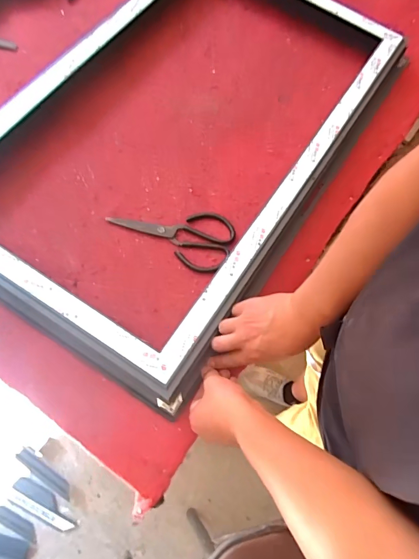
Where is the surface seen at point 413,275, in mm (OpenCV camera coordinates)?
(174, -3, 310)

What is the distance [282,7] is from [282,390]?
1111 millimetres

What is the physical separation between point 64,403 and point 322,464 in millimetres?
395

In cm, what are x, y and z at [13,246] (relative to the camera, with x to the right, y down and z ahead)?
(-33.4, -5.6, 67.3)

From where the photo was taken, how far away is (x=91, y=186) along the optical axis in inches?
28.61

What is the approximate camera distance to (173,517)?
49.76 inches

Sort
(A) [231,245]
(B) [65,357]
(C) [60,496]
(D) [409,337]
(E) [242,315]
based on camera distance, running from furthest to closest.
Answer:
(C) [60,496] → (A) [231,245] → (B) [65,357] → (E) [242,315] → (D) [409,337]

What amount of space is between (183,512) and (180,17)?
143.6 cm

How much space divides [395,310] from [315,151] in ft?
1.50

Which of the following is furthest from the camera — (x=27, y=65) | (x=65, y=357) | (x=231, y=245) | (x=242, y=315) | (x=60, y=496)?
(x=60, y=496)

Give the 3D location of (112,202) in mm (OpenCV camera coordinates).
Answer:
(-174, -141, 707)

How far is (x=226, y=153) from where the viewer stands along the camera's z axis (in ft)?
2.53

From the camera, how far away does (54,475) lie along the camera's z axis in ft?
4.20

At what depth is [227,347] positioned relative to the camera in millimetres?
551

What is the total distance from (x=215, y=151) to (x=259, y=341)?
1.419ft

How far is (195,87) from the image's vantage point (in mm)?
834

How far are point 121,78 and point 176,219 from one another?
1.079 feet

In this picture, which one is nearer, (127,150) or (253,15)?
(127,150)

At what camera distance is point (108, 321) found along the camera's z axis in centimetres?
57.3

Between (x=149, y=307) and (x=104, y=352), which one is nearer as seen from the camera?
(x=104, y=352)

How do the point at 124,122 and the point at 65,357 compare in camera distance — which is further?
the point at 124,122

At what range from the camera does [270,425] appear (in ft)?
1.44

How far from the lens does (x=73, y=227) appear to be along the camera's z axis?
2.295 ft
